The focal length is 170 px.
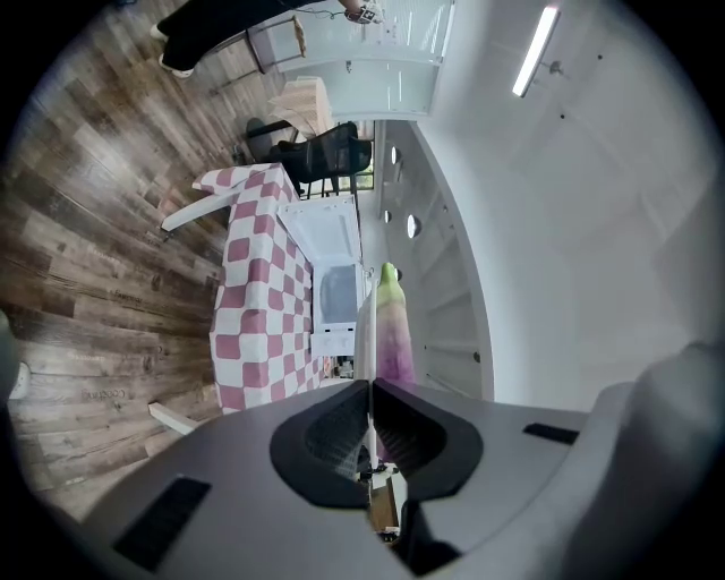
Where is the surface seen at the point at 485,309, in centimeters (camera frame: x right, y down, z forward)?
(117.4, 17.9, 145.3)

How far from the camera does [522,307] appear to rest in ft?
4.713

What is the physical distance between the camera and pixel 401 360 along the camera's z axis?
0.426 feet

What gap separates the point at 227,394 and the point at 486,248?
226.8 centimetres

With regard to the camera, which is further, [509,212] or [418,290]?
[418,290]

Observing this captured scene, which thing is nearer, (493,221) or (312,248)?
(312,248)

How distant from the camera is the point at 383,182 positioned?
17.986 feet

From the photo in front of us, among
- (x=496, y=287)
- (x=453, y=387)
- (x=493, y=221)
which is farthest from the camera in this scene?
(x=453, y=387)

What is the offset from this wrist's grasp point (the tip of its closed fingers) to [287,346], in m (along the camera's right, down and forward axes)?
(-0.265, 0.130, 0.421)

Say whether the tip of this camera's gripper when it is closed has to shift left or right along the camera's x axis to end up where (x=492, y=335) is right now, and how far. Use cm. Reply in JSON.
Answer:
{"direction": "right", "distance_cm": 120.9}

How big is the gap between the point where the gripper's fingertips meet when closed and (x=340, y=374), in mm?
1158

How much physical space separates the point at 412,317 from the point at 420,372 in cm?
184.3

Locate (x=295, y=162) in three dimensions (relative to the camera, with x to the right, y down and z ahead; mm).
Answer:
(-479, -897, 978)

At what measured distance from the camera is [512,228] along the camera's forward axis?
5.537 ft

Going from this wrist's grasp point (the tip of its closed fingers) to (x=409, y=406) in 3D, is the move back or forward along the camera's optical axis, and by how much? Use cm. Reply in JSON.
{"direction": "back", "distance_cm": 4.0}

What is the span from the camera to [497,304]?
146.0 cm

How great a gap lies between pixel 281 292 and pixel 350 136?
1275mm

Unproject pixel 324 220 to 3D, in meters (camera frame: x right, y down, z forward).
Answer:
(-0.133, -0.240, 0.544)

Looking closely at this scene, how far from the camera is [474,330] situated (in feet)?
10.179

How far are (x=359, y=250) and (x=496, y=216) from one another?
209.8 cm

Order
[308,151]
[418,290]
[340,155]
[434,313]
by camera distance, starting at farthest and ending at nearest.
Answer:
1. [418,290]
2. [434,313]
3. [340,155]
4. [308,151]

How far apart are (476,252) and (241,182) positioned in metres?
1.992

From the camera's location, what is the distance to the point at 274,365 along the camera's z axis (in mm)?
438

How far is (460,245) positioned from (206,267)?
2.380 metres

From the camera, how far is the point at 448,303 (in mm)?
4100

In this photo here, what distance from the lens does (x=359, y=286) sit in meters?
0.799

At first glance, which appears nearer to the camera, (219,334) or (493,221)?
(219,334)
